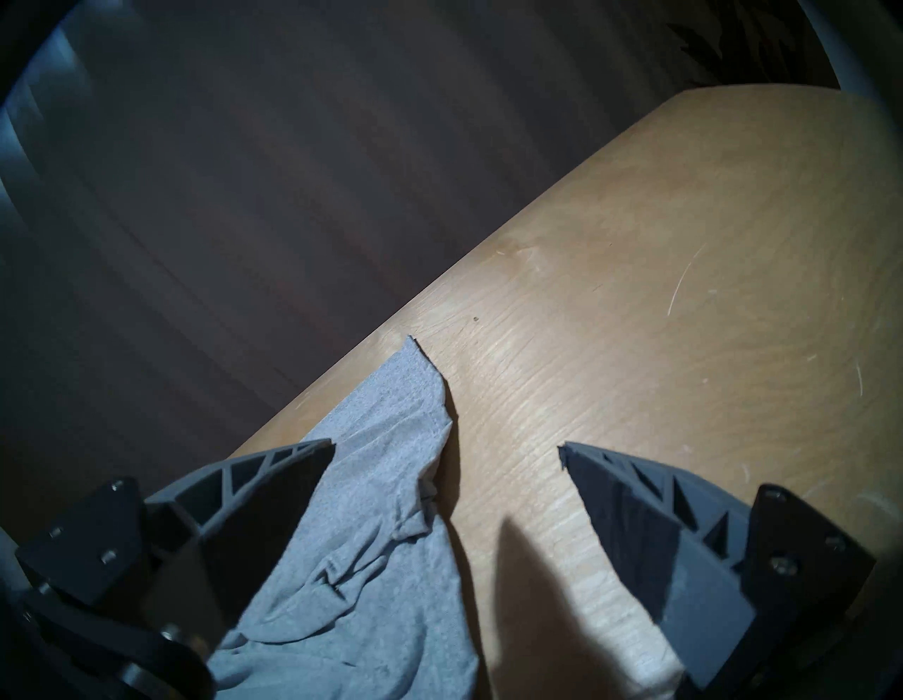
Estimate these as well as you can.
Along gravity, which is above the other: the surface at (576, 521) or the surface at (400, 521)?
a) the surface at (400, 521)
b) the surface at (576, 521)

a

